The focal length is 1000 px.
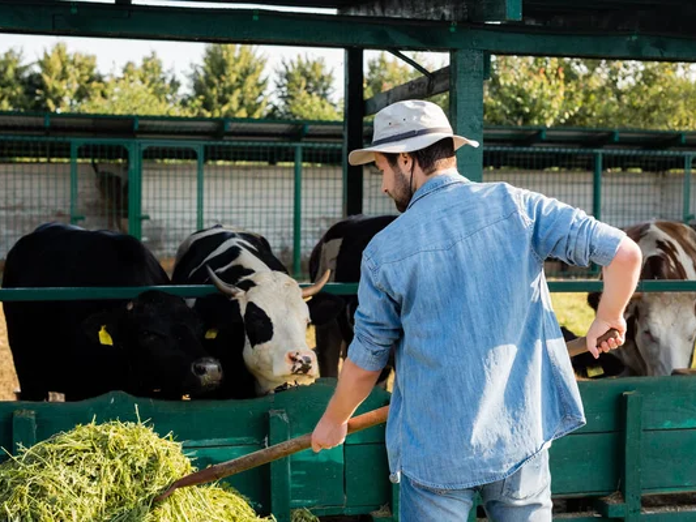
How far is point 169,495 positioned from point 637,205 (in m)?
18.0

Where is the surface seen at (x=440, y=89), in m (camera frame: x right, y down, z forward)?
(0.59, -1.09, 6.36)

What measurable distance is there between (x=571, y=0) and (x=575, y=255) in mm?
4382

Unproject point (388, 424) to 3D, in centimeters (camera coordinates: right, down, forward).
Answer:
(13, 54, 330)

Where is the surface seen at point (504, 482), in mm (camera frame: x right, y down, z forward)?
(489, 691, 3124)

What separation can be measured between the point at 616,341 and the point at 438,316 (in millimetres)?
607

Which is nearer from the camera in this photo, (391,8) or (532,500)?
(532,500)

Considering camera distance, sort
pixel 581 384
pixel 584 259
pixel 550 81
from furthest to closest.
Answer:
pixel 550 81 > pixel 581 384 > pixel 584 259

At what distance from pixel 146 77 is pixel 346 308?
46238mm

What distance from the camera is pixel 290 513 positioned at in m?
4.82

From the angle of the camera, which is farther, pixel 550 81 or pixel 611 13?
pixel 550 81

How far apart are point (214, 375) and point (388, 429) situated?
9.13 ft

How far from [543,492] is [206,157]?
57.4 feet

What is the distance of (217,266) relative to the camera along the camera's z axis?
24.3 feet

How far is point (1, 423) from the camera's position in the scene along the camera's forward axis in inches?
182

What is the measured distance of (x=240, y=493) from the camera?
480cm

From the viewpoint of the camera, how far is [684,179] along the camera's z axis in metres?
19.9

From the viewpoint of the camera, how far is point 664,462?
513 centimetres

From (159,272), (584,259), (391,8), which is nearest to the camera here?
(584,259)

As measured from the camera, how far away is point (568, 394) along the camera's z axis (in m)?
3.24

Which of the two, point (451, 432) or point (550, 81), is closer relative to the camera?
point (451, 432)

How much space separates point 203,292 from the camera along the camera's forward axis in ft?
18.5

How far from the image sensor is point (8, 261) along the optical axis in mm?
8662
